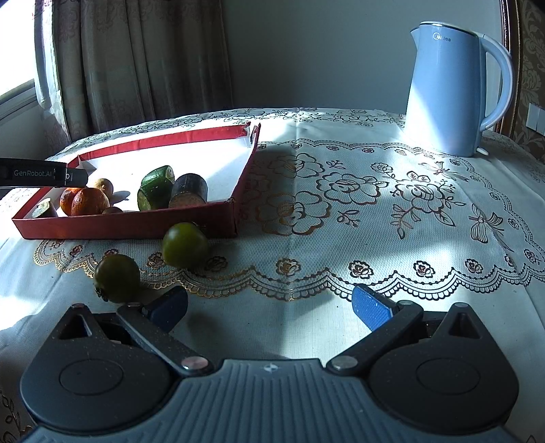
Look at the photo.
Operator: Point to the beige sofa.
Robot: no beige sofa visible
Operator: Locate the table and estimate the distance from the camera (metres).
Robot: (374, 239), 0.198 meters
